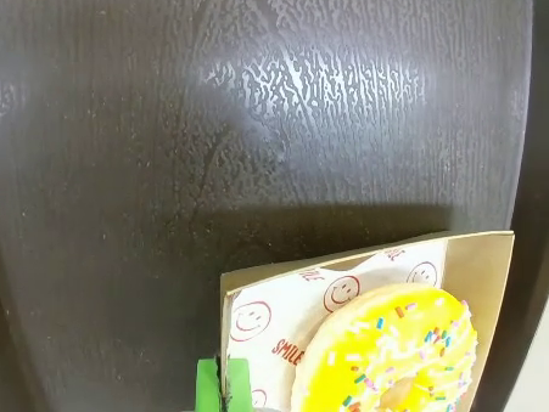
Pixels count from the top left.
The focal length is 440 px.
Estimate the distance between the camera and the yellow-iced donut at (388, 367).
16.9 cm

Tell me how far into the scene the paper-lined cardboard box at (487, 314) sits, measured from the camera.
19.0 cm

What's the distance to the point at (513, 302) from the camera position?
21.8 cm

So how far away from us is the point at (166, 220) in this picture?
18.1 cm

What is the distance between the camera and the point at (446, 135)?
19.1 cm

